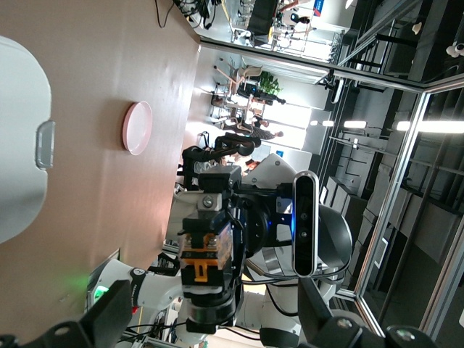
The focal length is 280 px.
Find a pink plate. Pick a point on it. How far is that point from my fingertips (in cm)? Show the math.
Where the fingertips would meet: at (216, 283), depth: about 16.4 cm
Pink plate: at (139, 117), depth: about 95.6 cm
Forward = object depth - fingertip depth = 95.6 - 16.4 = 79.2 cm
Right of the fingertips: about -31.3 cm
Down from the fingertips: about -26.5 cm
Distance = sqrt(forward^2 + right^2 + down^2) = sqrt(79.2^2 + (-31.3)^2 + (-26.5)^2) = 89.2 cm
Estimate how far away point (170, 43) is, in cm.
110.5
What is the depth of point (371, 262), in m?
1.52
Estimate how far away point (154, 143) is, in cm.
117.6
